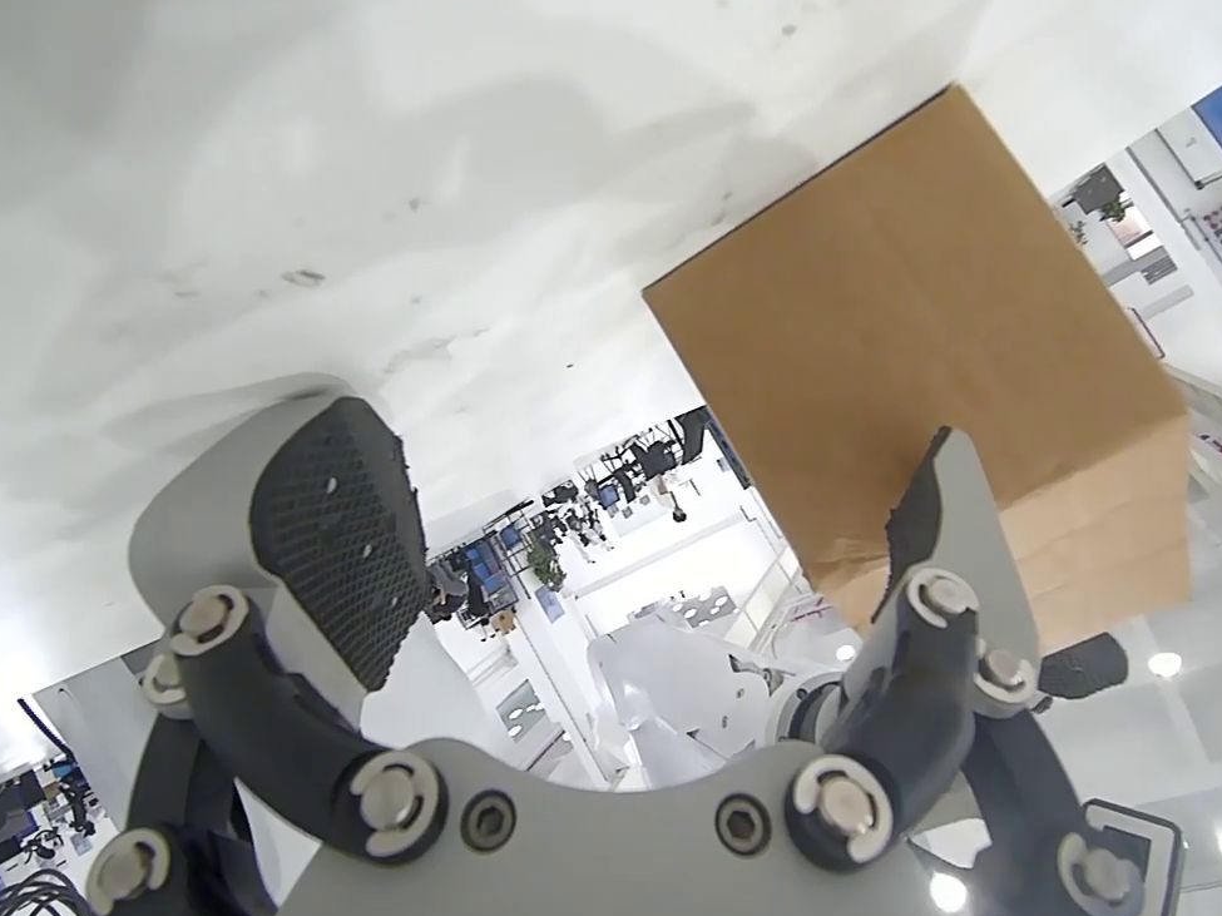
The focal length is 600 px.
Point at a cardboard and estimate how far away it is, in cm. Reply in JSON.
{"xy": [914, 292], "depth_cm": 12.5}
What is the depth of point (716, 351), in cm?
13.8
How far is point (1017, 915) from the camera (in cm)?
5.9
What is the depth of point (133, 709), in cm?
38.2
